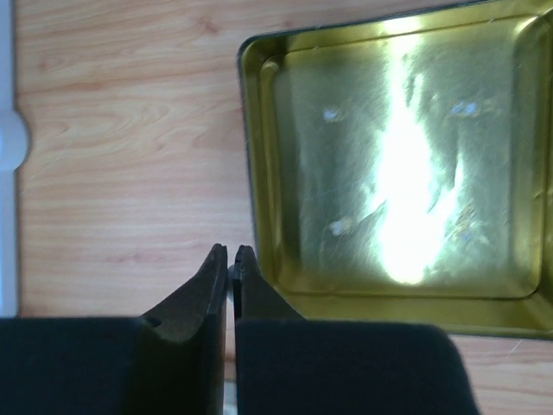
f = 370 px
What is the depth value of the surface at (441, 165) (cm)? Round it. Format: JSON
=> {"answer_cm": 24}
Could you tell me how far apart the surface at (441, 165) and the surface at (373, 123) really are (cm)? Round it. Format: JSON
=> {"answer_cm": 5}
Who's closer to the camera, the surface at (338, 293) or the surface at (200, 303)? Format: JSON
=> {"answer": "surface at (200, 303)"}
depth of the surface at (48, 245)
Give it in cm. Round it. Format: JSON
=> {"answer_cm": 32}
